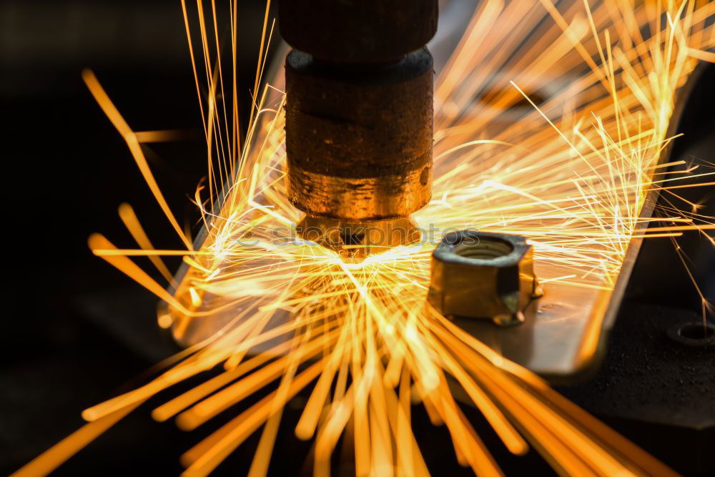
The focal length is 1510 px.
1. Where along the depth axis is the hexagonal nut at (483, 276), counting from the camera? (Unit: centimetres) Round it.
Roughly 21 centimetres
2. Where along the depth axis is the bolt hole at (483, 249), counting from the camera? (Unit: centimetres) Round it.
Roughly 21 centimetres
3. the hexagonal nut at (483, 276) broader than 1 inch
No
